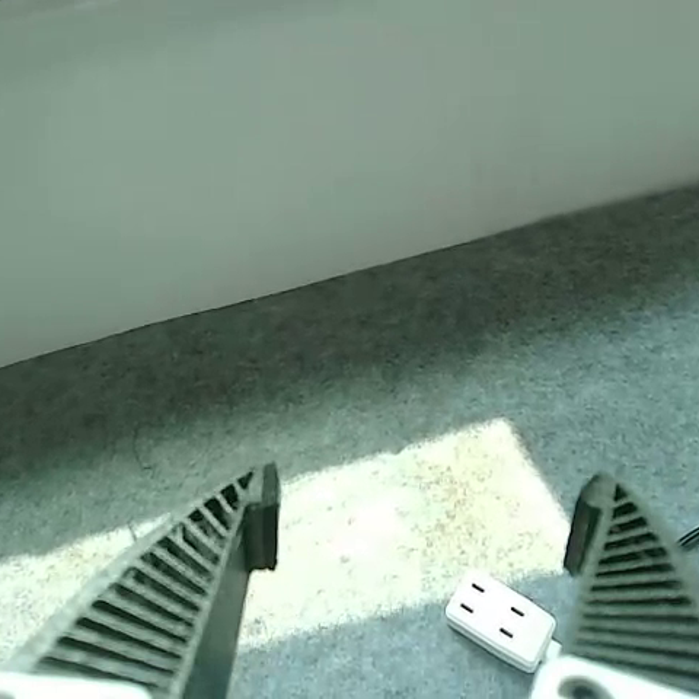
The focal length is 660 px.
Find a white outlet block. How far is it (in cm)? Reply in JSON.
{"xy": [500, 619], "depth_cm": 32.3}
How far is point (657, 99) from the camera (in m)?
0.413
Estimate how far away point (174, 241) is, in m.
0.414
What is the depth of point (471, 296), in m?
0.452
